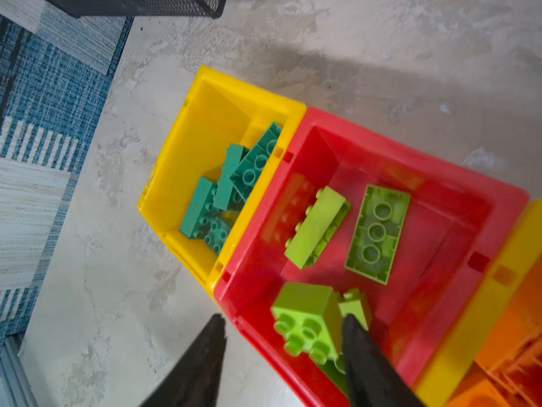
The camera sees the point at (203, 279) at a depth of 22 centimeters.
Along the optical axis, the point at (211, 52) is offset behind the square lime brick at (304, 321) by 21 centimeters.
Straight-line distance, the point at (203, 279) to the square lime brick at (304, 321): 13 centimeters.
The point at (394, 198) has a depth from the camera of 17 centimeters.
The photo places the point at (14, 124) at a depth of 43 centimeters.
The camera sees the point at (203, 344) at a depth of 8 centimeters.
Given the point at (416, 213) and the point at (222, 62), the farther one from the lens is the point at (222, 62).
